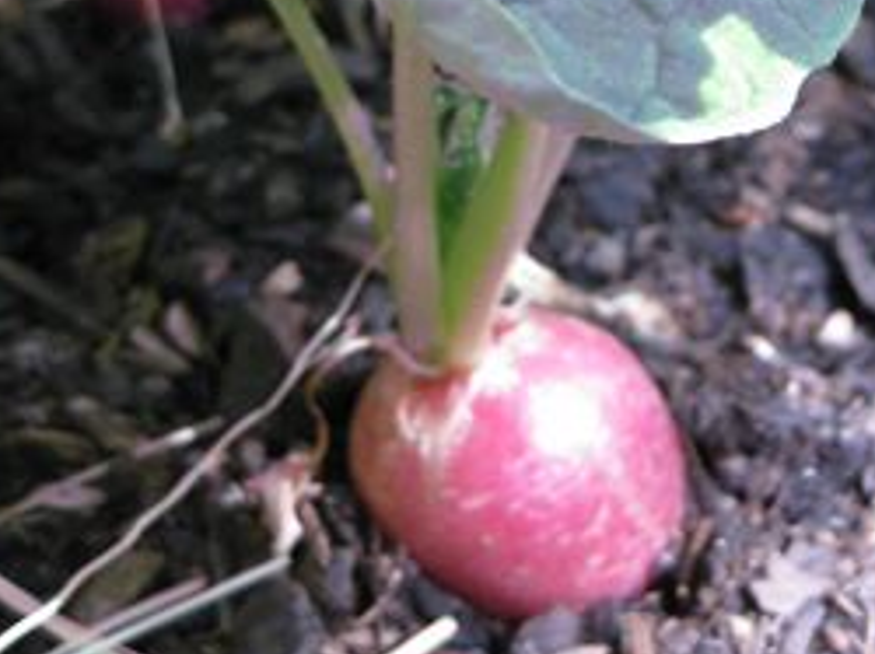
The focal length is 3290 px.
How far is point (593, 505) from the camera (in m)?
0.324
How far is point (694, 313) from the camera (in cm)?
36.7
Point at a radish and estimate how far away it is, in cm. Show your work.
Location: (526, 466)
Edge pixels: (351, 438), (684, 494)
Size in pixels = sqrt((684 - 351)**2 + (494 - 438)**2) = 338 px
Actual size ~ 3.3 cm
Depth = focal length * actual size / size in pixels = 3290 * 3.3 / 338 = 32.1 cm
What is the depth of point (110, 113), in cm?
39.0
